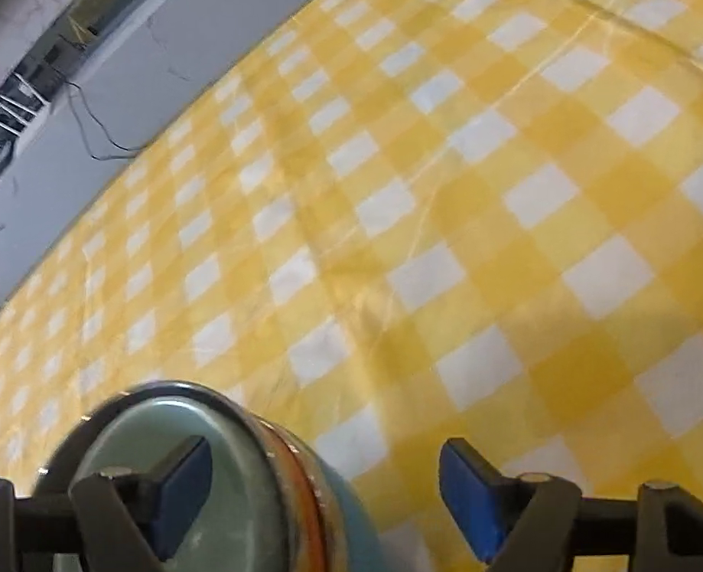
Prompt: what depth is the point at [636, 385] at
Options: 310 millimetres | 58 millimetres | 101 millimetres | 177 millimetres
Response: 177 millimetres

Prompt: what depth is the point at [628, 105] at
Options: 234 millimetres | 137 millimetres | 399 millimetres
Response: 234 millimetres

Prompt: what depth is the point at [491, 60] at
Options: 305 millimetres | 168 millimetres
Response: 305 millimetres

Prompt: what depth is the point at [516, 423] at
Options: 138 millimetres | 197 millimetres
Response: 197 millimetres

